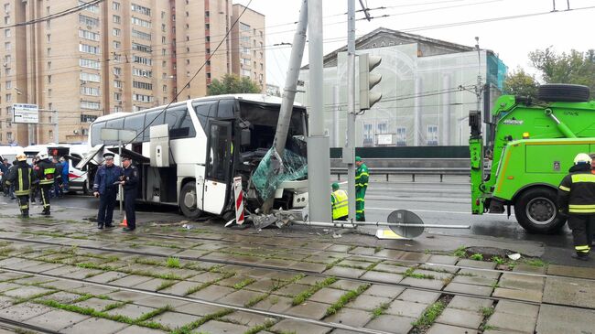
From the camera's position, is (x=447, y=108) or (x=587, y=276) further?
(x=447, y=108)

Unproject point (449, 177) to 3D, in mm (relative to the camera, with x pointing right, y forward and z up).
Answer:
(10011, 31469, -661)

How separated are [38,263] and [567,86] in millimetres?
10449

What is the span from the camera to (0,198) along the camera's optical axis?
67.5ft

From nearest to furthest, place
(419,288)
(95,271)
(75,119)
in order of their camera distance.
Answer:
(419,288) → (95,271) → (75,119)

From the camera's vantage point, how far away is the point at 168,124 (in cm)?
1357

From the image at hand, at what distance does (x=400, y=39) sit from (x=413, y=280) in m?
45.4

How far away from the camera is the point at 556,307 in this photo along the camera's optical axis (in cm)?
514

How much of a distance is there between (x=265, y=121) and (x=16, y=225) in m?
6.75

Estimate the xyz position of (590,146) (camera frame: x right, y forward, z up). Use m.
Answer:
(5.47, 8.94, 0.38)

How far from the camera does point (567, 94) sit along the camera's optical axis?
32.2ft

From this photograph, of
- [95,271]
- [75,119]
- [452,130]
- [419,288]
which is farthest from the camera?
[75,119]

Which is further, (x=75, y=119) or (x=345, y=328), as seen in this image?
(x=75, y=119)

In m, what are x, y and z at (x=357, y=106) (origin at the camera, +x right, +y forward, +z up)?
(1.26, 10.04, 1.27)

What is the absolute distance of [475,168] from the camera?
1031 cm

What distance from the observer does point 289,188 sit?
11109 mm

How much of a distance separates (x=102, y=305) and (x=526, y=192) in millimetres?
7961

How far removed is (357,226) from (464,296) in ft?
14.9

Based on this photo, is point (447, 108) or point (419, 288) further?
point (447, 108)

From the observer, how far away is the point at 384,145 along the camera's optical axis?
150ft

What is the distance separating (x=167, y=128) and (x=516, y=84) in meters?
47.0

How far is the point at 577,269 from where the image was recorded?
22.2 feet

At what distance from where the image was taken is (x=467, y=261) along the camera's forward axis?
728cm
